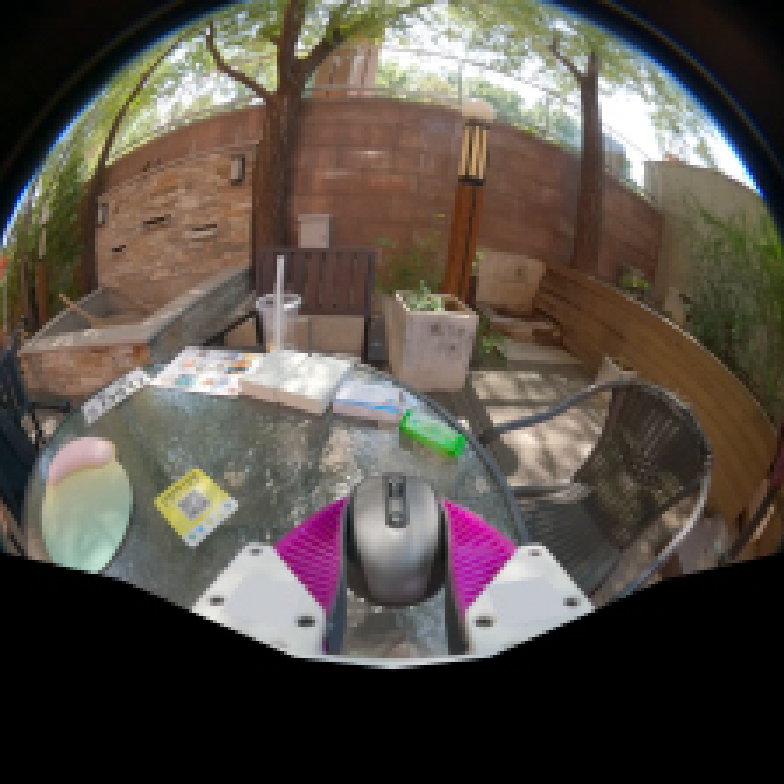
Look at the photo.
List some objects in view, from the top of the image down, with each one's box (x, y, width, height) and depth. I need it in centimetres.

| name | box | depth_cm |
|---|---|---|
| wooden lamp post | [441, 98, 53, 203] | 195.8 |
| brown wooden bench | [210, 248, 168, 112] | 112.0 |
| stone planter | [385, 290, 95, 102] | 174.7 |
| black wicker chair | [480, 382, 230, 216] | 63.6 |
| white tissue pack | [332, 382, 70, 42] | 44.7 |
| green plastic box | [399, 410, 67, 48] | 41.4 |
| yellow QR code card | [154, 469, 84, 77] | 27.3 |

